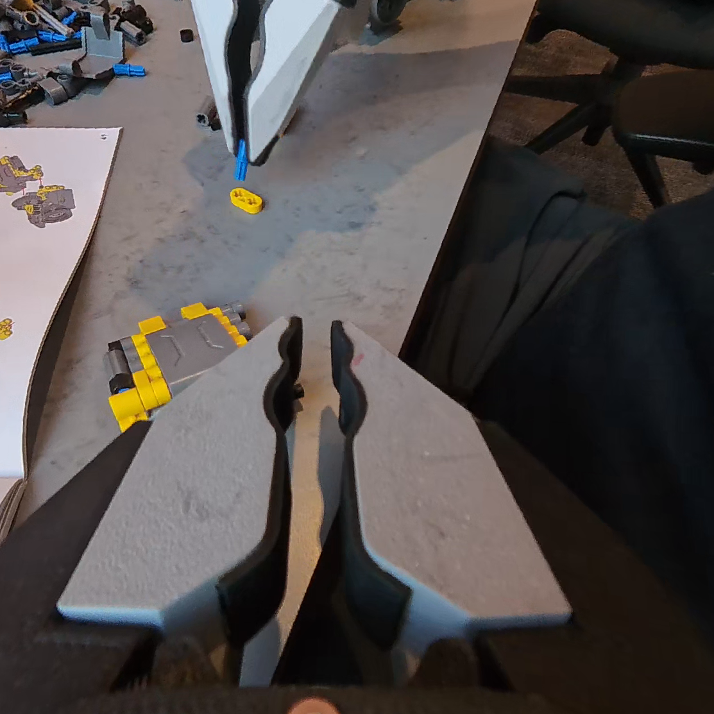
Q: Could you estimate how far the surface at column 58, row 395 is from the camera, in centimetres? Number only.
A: 17
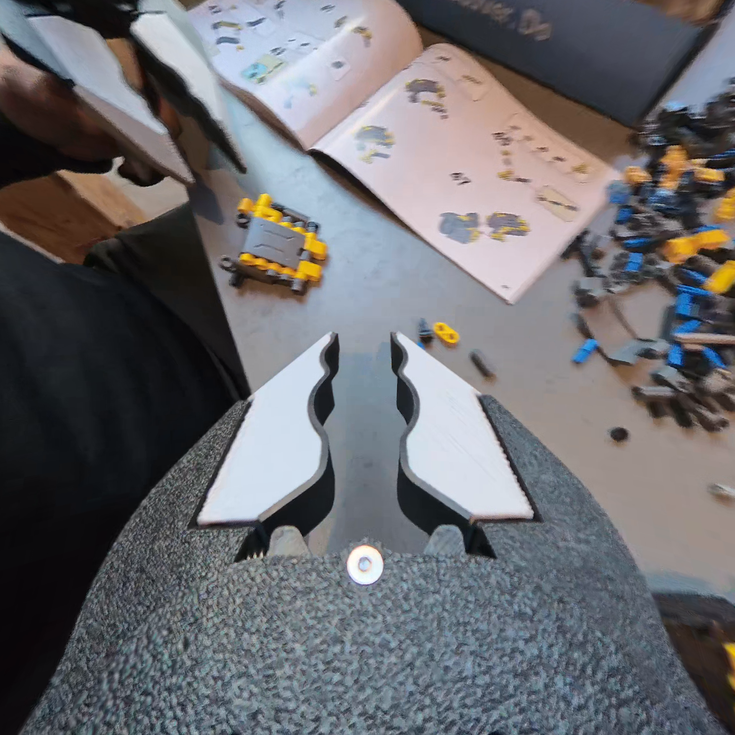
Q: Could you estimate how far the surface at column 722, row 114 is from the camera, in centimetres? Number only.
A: 20
